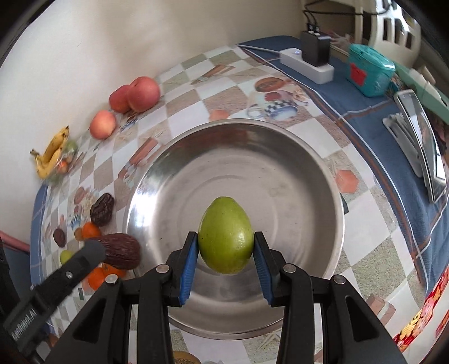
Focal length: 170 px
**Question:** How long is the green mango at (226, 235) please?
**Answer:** 55 millimetres

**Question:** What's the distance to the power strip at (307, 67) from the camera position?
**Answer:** 224 millimetres

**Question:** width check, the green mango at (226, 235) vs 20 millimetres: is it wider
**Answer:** yes

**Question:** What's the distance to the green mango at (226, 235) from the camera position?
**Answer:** 105 millimetres

